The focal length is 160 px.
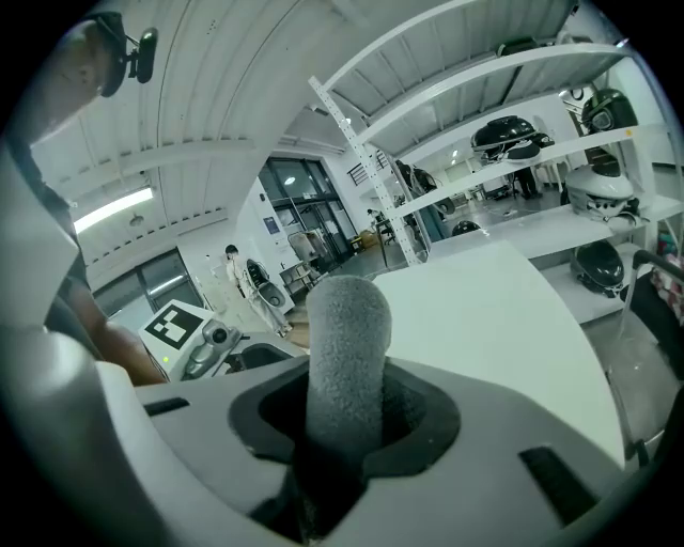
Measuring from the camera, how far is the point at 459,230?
4.069 feet

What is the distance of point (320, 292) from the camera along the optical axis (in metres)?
0.089

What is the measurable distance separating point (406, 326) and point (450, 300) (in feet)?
0.427

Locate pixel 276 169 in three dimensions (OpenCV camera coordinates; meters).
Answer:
(-2.240, -3.497, 4.547)

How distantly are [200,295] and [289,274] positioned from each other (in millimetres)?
1962

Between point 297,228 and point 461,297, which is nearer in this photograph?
point 461,297

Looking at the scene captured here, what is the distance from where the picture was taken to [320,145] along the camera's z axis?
5.297 metres

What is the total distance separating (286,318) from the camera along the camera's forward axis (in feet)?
10.370

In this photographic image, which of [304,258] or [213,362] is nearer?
[213,362]

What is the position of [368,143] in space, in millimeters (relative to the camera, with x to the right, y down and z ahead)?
(125, -693, 709)

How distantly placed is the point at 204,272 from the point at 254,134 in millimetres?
2286

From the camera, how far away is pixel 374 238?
5.643 metres

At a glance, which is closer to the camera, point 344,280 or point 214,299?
point 344,280

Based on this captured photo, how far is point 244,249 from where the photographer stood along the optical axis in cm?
320.2

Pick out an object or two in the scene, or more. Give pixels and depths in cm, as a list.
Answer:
- folded grey cloth (344, 358): 6.7 cm

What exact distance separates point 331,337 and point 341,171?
729.8 cm

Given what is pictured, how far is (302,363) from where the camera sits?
78mm

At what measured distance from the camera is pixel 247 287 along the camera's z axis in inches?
106.49
